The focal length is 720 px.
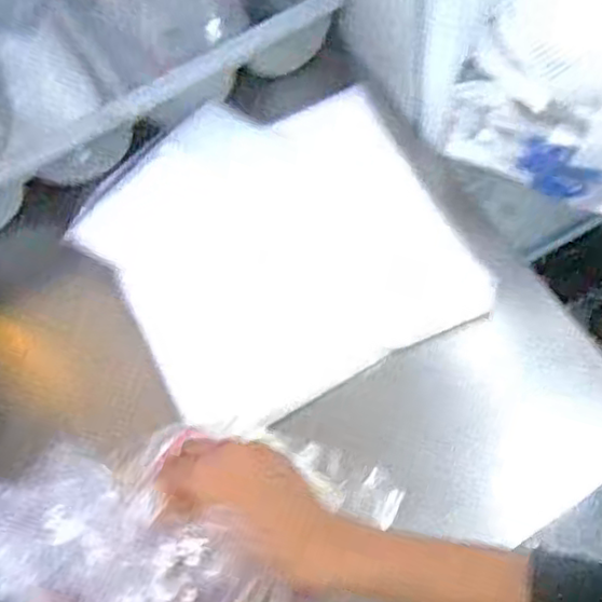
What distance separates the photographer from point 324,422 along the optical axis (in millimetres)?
675

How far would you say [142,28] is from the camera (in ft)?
2.77

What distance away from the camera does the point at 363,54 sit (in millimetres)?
813

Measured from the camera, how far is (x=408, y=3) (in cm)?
70.2

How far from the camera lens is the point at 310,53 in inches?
32.52

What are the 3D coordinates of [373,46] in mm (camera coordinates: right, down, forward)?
(87, -267, 797)

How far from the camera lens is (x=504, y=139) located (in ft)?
2.03

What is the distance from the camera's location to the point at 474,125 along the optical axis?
643 millimetres

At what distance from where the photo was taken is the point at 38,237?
0.81 meters

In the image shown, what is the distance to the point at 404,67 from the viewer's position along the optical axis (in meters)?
0.76
